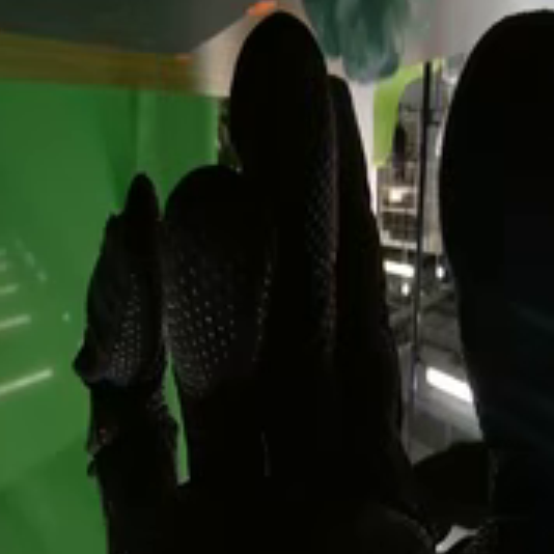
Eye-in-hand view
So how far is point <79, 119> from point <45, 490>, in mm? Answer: 735 millimeters
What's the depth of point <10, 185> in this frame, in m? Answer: 1.024 meters
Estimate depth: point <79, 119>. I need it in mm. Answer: 1140 millimeters
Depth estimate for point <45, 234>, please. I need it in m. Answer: 1.098 meters
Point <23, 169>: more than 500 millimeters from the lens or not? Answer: yep
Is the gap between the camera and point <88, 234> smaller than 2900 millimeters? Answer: yep
